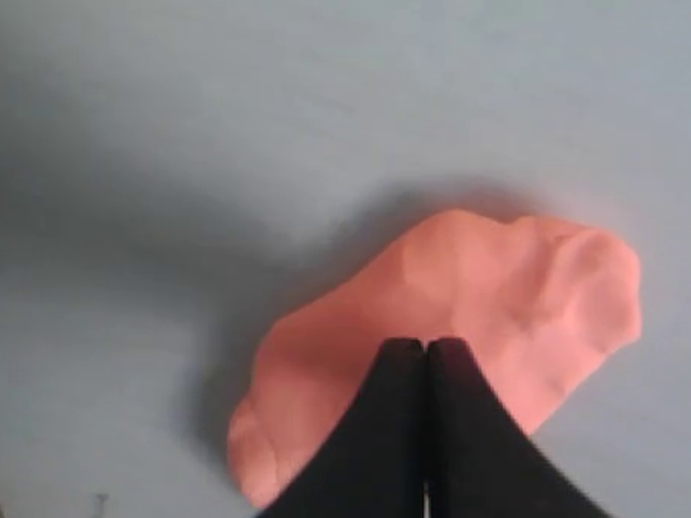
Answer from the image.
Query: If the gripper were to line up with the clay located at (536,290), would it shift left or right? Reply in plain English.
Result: Right, that's it.
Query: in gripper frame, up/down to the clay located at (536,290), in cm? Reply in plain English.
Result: Nudge it 1.2 cm up.
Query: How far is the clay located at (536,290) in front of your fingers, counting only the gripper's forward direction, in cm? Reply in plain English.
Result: Close to 1.3 cm.
